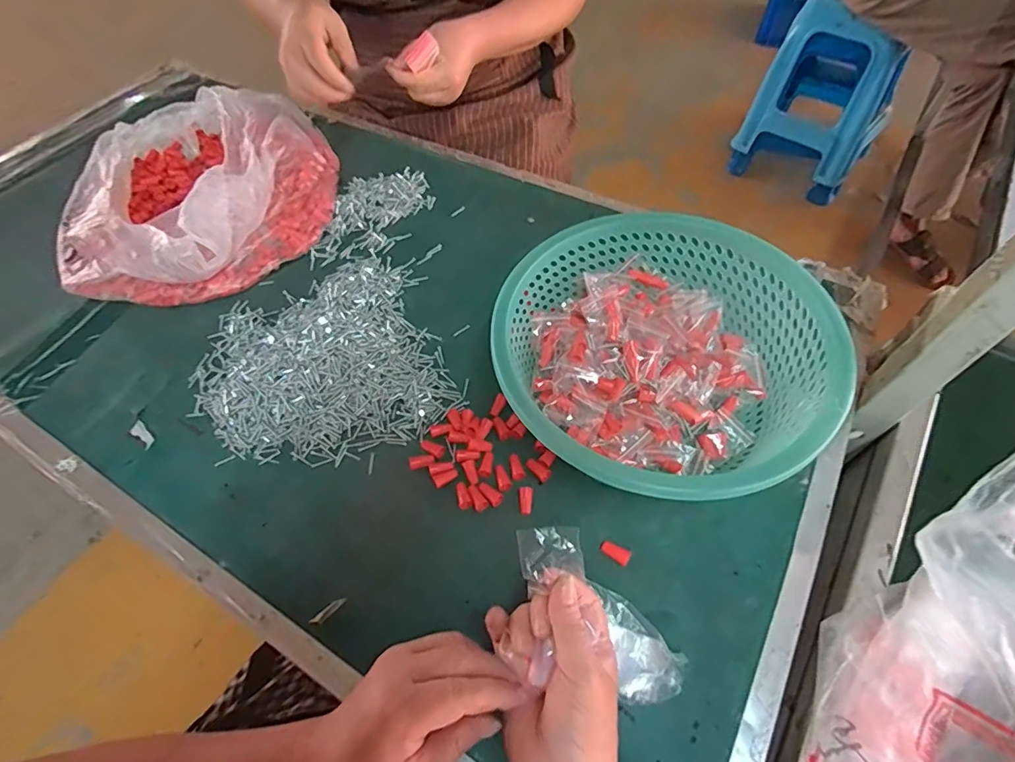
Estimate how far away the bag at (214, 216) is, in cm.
64.3
